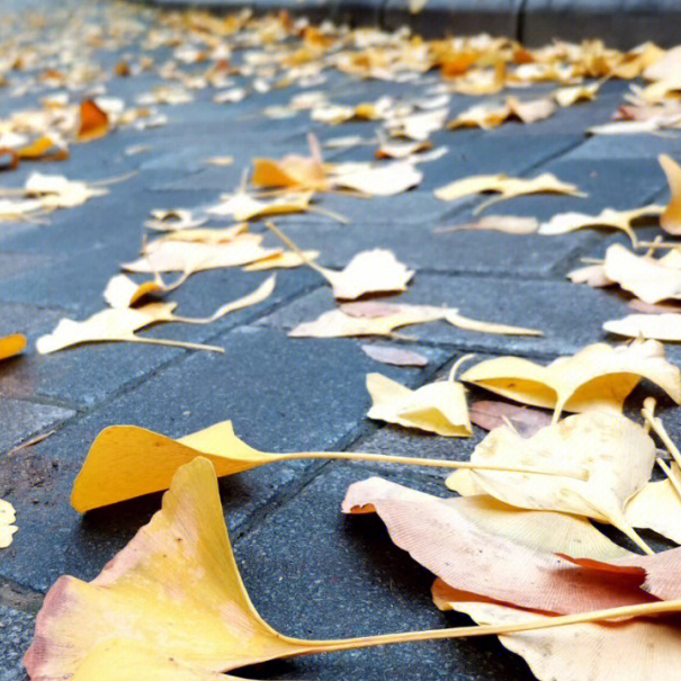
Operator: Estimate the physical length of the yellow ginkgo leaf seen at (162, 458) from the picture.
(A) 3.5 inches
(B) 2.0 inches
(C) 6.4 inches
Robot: A
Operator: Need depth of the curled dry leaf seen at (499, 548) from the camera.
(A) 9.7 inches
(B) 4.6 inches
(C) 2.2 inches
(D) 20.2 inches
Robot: A
